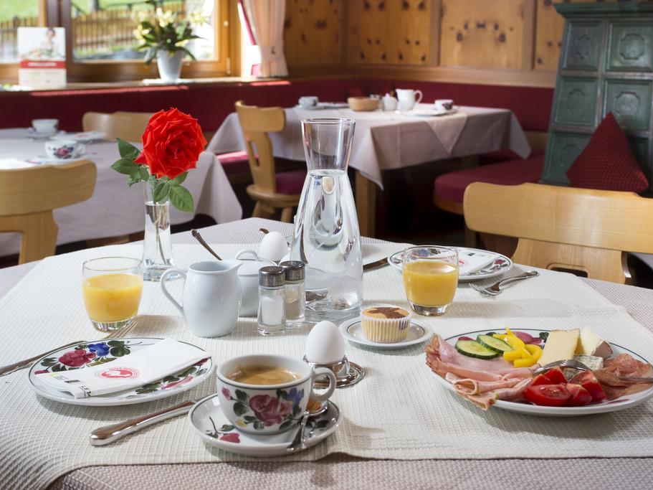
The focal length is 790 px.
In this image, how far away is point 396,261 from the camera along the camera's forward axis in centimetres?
142

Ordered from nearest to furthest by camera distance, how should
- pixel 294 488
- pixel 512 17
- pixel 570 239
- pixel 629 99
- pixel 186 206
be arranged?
pixel 294 488 → pixel 186 206 → pixel 570 239 → pixel 629 99 → pixel 512 17

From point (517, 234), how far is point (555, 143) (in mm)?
2129

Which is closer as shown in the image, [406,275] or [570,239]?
[406,275]

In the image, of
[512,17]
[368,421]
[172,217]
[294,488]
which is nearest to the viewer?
[294,488]

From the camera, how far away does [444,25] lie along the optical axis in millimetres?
5824

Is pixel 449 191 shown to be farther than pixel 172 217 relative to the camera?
Yes

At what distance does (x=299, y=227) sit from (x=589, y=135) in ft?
9.10

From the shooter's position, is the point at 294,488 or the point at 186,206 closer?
the point at 294,488

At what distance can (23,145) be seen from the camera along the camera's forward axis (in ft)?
9.56

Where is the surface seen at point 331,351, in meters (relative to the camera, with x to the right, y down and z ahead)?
(0.01, 0.12, 0.92)

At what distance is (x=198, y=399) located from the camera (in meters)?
0.87

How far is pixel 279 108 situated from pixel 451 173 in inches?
36.9

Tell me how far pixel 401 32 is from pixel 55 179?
453cm

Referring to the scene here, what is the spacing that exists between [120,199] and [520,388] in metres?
1.91

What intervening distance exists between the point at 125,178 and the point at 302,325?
59.5 inches

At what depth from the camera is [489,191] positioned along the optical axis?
178cm

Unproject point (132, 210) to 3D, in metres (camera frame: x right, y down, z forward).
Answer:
(-0.62, -0.11, 2.55)

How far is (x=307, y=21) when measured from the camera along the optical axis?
6.16 meters

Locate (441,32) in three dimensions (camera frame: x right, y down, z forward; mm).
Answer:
(851, -1564, 5847)

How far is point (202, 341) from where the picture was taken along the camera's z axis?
104 cm

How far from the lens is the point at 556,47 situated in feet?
17.1

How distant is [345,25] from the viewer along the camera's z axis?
642 centimetres
